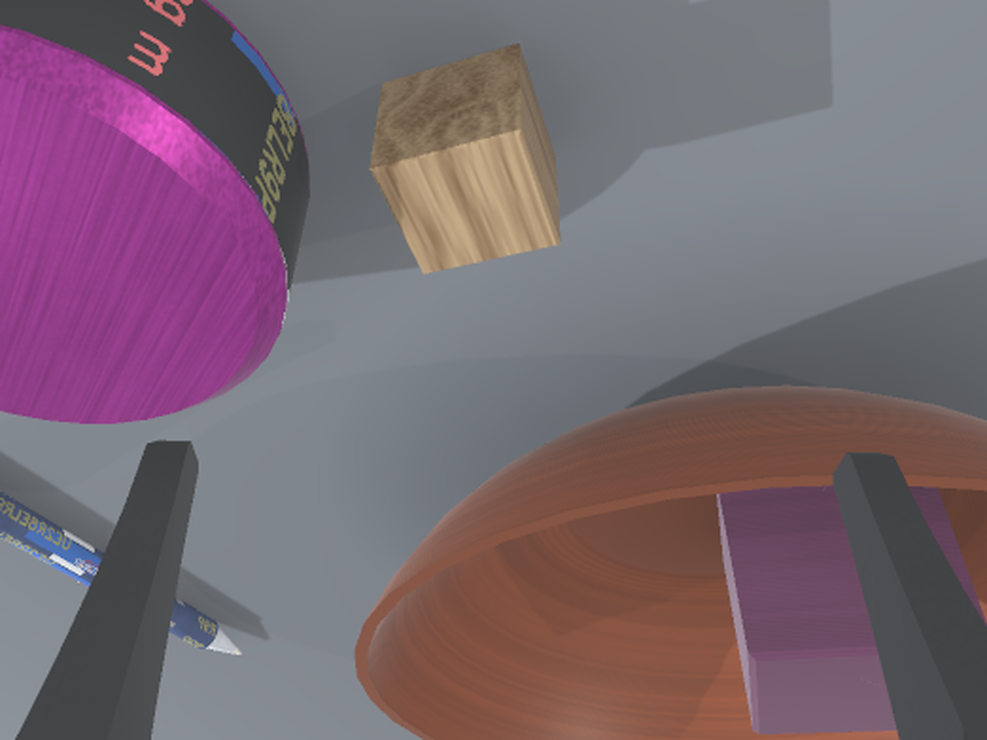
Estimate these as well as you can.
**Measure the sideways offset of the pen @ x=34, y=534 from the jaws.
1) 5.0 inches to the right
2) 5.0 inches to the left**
2

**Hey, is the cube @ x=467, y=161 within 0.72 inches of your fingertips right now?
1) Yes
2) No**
2

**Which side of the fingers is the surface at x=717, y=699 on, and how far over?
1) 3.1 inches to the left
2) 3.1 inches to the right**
2

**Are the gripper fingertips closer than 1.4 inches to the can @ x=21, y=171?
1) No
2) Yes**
1

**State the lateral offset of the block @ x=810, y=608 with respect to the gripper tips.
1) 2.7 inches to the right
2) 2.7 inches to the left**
1

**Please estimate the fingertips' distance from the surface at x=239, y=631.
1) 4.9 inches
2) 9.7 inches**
2

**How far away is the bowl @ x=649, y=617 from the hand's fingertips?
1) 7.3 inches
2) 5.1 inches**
1

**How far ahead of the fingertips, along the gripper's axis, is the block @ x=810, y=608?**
0.7 inches.

